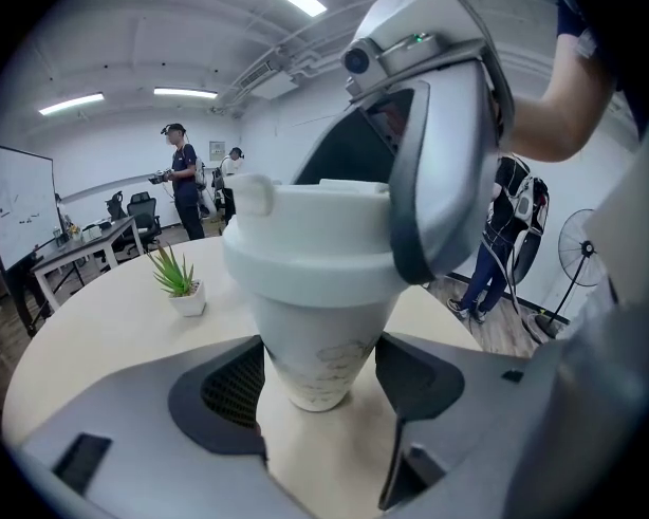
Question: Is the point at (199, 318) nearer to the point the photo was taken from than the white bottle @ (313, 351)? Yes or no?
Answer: No.

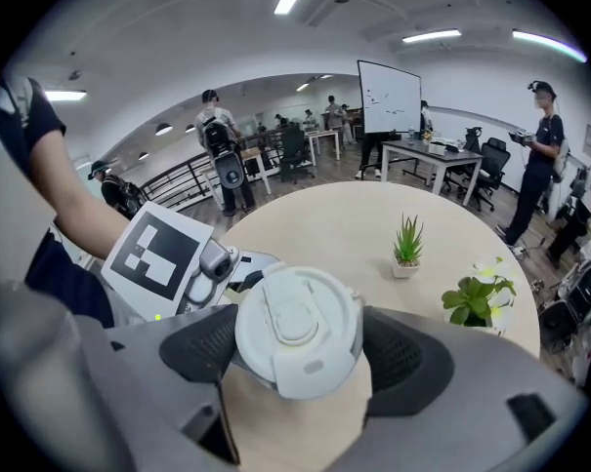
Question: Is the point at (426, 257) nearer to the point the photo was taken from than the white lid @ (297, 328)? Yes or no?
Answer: No.

